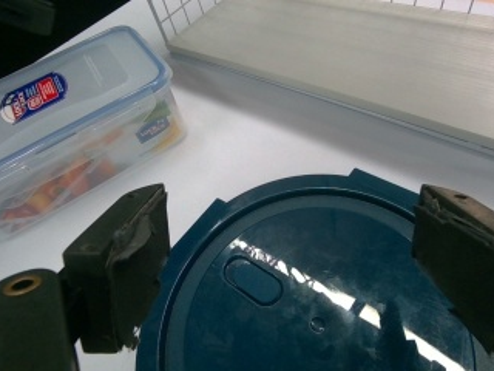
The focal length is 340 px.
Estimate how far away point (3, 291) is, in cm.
6.1
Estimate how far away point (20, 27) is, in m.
0.28
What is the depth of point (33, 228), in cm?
27.8
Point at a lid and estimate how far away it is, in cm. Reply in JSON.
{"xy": [297, 291], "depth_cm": 13.9}
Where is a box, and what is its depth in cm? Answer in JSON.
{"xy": [47, 132], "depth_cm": 23.8}
